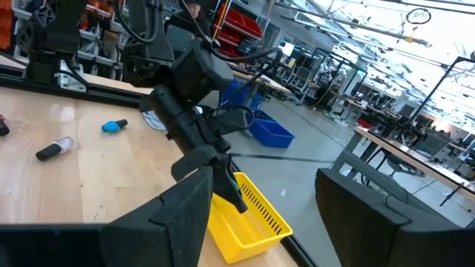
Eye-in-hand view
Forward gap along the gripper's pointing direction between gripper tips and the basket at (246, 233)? 23.4 cm
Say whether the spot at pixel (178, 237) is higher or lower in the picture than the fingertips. lower
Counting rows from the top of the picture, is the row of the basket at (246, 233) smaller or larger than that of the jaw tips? larger
